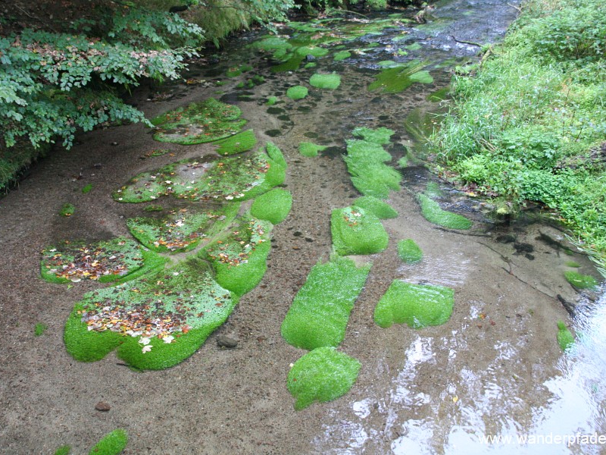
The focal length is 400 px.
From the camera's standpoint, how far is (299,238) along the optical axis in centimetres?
518

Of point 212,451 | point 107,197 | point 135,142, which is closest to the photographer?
point 212,451

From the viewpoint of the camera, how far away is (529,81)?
25.0 feet

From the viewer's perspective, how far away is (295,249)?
5.00 meters

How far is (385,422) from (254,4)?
6.87 meters

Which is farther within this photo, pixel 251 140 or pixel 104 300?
pixel 251 140

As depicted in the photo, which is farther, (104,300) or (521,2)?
(521,2)

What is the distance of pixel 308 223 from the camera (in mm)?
5427

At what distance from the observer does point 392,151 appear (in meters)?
7.09

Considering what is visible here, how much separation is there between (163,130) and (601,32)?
344 inches

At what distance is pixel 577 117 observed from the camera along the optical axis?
6512mm

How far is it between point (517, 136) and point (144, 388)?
243 inches

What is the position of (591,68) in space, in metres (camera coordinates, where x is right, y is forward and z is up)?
(5.52, 7.69, 3.04)

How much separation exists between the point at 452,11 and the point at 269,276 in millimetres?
14450

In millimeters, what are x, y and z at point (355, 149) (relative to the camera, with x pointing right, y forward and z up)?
(934, 7087, 1380)

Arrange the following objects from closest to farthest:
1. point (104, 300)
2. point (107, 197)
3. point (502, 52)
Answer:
1. point (104, 300)
2. point (107, 197)
3. point (502, 52)

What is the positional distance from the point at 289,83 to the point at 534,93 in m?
5.38

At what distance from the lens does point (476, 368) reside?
3.64 meters

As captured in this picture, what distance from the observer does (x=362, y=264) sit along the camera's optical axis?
4816mm

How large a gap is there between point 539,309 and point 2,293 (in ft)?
18.5

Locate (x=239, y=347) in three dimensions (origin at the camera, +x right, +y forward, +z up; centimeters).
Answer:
(-61, 384, -116)

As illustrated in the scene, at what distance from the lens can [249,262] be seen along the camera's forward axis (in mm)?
4752

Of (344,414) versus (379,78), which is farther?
(379,78)
